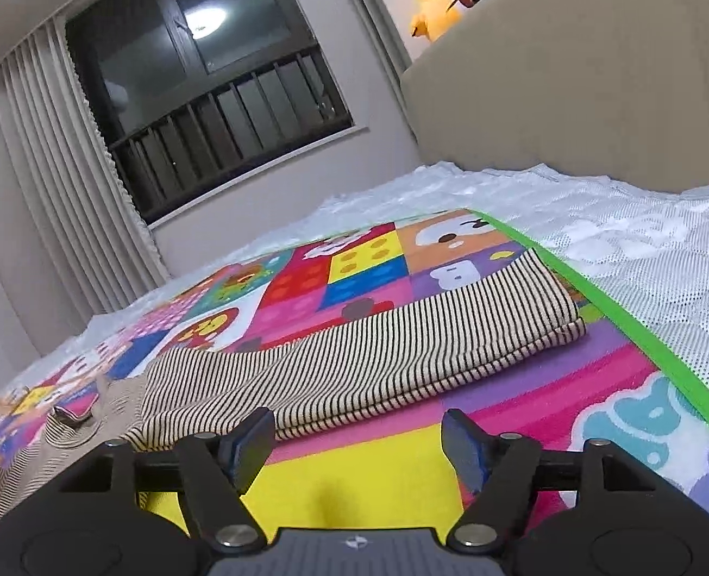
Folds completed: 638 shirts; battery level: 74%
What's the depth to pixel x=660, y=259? 215 mm.
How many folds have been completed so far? 638 shirts
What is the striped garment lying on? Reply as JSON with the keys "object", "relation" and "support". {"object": "striped garment", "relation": "on", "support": "colorful patterned mat"}
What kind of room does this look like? It looks like a bedroom, with a bed, curtains and a dark window.
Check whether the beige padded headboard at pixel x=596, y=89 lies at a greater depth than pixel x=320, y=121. No.
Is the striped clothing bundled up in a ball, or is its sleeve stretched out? Its sleeve is stretched out.
